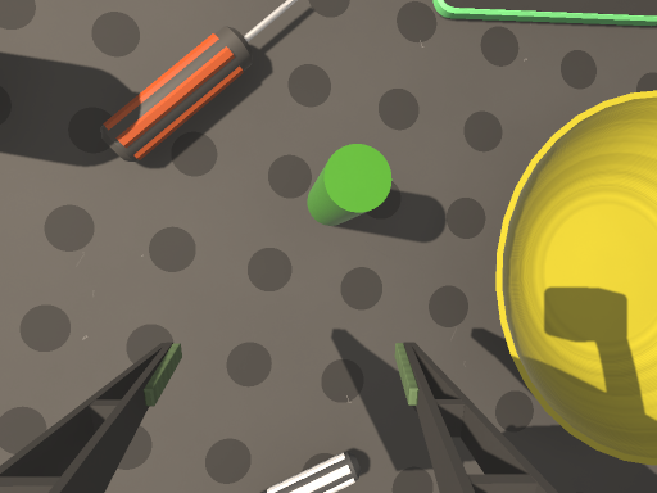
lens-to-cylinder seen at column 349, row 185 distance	6 inches
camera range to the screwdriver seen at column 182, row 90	8 inches
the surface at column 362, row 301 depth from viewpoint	9 inches
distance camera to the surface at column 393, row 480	9 inches
